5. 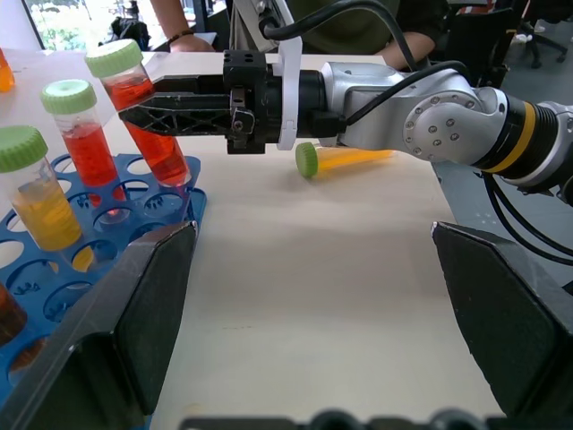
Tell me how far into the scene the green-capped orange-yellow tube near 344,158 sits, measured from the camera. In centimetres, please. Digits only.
36.9
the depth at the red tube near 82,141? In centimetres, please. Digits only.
26.1
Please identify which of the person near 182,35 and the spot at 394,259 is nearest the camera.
spot at 394,259
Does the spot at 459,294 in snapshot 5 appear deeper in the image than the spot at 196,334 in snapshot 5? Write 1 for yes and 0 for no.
0
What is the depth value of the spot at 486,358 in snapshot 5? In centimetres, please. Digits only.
7.6
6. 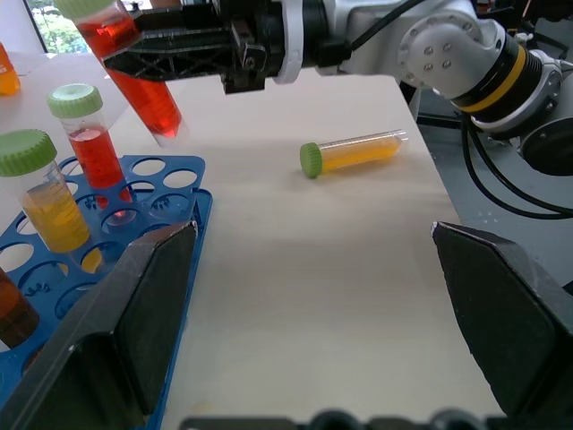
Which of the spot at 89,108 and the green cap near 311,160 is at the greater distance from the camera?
green cap near 311,160
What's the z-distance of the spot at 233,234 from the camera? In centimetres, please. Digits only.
31.2
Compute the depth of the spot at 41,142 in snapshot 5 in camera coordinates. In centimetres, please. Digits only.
20.0
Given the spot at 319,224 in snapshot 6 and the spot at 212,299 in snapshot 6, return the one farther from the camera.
spot at 319,224 in snapshot 6
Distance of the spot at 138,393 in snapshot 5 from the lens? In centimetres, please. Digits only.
6.6
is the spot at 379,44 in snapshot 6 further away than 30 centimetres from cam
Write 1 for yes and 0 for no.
0
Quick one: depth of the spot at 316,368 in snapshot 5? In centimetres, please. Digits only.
21.8
